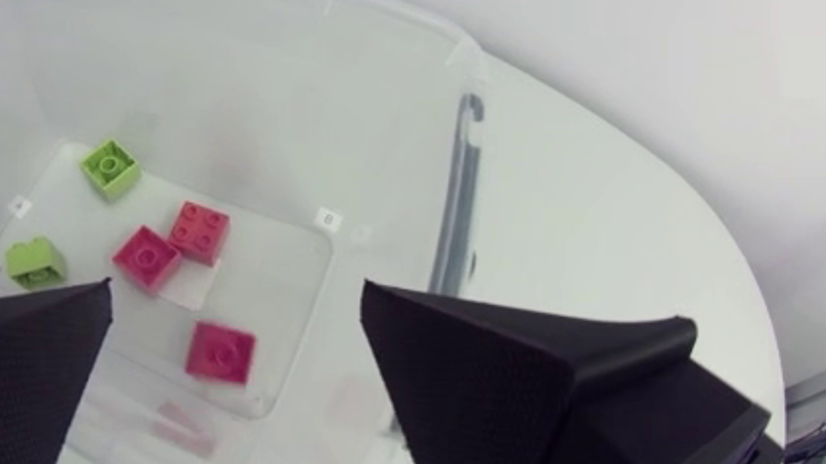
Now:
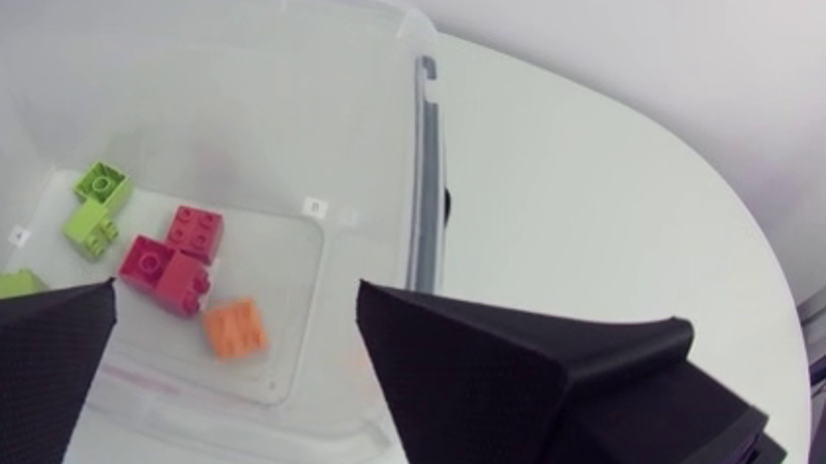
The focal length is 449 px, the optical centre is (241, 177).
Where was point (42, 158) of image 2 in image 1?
[52, 128]
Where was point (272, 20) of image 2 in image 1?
[312, 24]
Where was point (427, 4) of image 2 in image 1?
[472, 20]
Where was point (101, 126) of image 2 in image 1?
[116, 105]
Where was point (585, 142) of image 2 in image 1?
[610, 189]
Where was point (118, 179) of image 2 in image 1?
[127, 163]
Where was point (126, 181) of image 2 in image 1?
[135, 166]
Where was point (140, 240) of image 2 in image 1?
[143, 231]
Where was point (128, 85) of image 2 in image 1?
[149, 68]
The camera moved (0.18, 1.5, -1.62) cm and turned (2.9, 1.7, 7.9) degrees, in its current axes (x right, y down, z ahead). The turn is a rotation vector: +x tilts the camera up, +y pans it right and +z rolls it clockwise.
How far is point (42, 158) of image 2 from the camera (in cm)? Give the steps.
Match in image 1: (52, 128)
Lens distortion: too large to triangulate
Estimated depth ≈ 33.8 cm
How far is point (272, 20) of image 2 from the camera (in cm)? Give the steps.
Match in image 1: (312, 24)
Lens distortion: too large to triangulate
Estimated depth ≈ 20.7 cm
